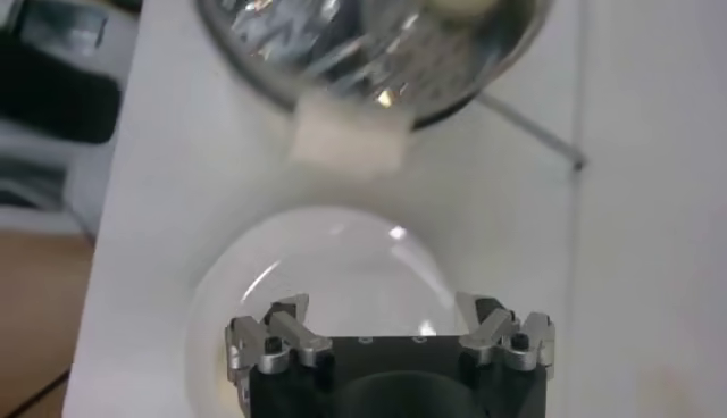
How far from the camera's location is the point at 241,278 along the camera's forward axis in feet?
1.371

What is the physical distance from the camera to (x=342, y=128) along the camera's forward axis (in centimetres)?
26.9

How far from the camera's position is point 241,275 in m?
0.417

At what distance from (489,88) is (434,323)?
327 mm

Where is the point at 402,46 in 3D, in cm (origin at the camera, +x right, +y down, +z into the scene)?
(3.3, -15.4, 33.9)

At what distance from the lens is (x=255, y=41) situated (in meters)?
0.313

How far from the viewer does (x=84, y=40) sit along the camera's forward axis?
0.927 m

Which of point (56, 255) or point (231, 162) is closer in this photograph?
point (231, 162)

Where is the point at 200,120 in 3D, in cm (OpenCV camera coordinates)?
(-19.7, -11.3, 44.3)

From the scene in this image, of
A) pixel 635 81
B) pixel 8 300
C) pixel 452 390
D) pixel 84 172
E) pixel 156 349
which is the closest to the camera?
pixel 452 390

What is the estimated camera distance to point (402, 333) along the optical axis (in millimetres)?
457

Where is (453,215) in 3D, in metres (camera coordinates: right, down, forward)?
(0.114, -0.001, 0.489)

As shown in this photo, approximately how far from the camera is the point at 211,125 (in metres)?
0.445

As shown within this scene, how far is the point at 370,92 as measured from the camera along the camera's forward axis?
1.086 ft

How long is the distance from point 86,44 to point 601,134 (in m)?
1.152

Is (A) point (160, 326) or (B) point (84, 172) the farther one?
(B) point (84, 172)

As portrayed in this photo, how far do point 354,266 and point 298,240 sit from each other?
0.245ft

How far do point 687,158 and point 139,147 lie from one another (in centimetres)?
76.8

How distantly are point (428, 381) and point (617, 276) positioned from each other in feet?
1.690

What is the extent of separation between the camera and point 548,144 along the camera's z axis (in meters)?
0.525

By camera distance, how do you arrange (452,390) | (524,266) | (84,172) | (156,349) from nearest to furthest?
(452,390), (156,349), (524,266), (84,172)

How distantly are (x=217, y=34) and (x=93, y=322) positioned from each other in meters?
0.331

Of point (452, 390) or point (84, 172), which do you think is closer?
point (452, 390)
